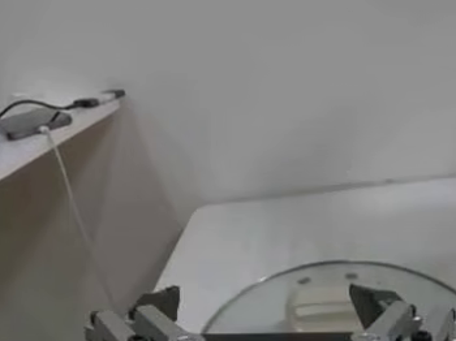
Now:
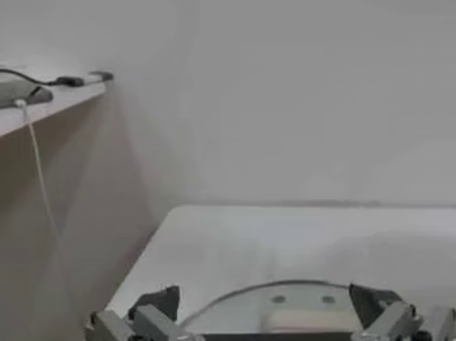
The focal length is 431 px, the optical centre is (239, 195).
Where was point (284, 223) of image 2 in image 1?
[304, 210]
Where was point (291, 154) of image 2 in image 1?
[302, 143]
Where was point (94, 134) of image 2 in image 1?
[114, 149]
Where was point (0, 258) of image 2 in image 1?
[43, 276]
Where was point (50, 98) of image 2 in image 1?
[69, 121]
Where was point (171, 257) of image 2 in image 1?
[199, 254]
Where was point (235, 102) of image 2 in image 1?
[242, 100]
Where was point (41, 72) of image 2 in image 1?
[57, 97]
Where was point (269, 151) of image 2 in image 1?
[281, 143]
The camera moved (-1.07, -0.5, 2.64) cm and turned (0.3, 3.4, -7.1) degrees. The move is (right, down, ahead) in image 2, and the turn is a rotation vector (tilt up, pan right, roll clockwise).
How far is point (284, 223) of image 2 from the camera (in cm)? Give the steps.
Same point in image 1: (304, 210)
Lens distortion: small
With the camera's turn undone = (304, 210) rotated by (-0.3, -3.4, 7.1) degrees = (276, 218)
Shift in x = 276 - 284 = -8 px, too small to triangulate
Estimated depth ~ 65.2 cm
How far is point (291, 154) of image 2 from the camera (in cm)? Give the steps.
Same point in image 1: (302, 143)
Lens distortion: small
With the camera's turn undone = (302, 143) rotated by (-0.3, -3.4, 7.1) degrees = (282, 152)
Shift in x = 282 - 291 = -9 px, too small to triangulate
Estimated depth ~ 68.7 cm
